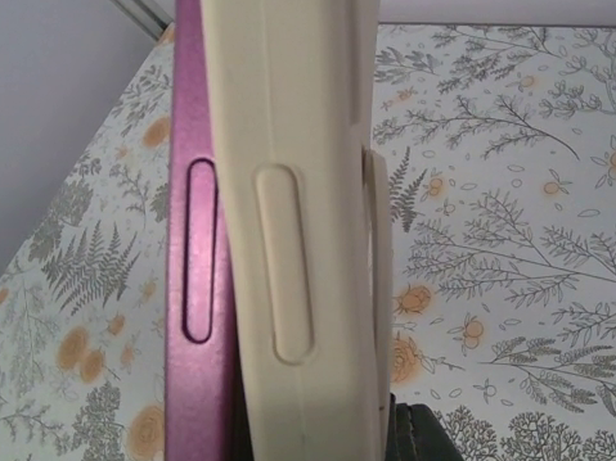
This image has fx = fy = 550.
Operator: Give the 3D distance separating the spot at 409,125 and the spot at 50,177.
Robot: 50.5 cm
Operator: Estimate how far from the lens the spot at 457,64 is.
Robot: 41.1 cm
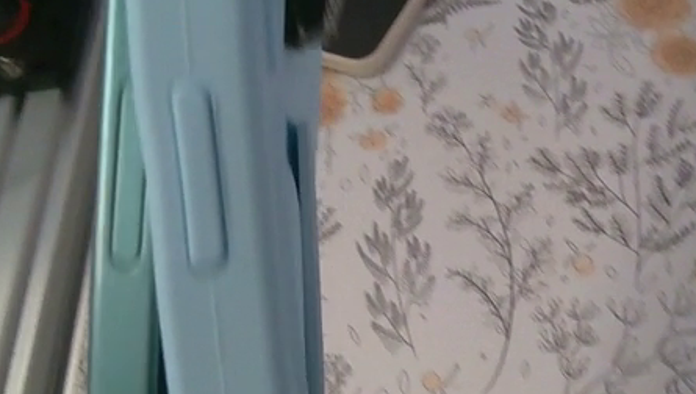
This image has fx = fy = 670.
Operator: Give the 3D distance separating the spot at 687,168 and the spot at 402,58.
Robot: 17.1 cm
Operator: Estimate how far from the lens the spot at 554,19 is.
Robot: 38.6 cm
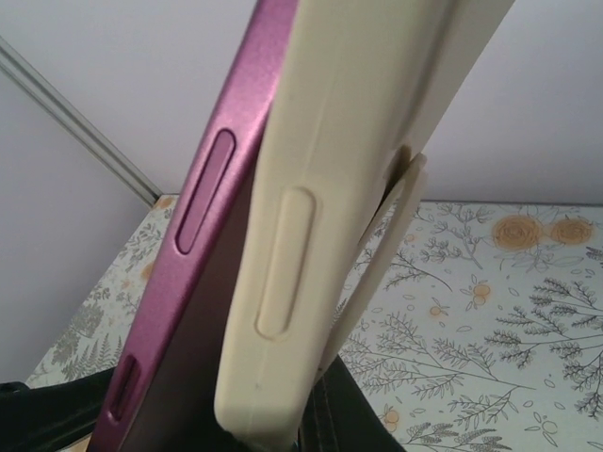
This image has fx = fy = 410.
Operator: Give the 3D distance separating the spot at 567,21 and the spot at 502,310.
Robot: 21.0 cm
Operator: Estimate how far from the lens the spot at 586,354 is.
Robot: 29.2 cm
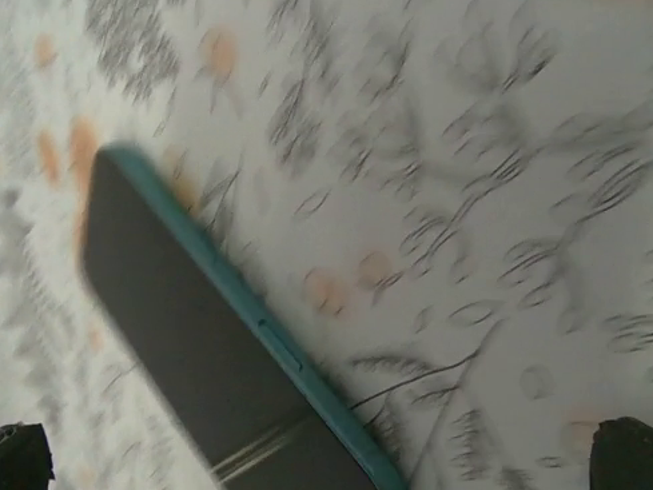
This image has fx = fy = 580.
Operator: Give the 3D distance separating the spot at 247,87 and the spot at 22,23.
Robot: 14.8 cm
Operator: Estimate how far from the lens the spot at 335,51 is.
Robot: 12.7 cm
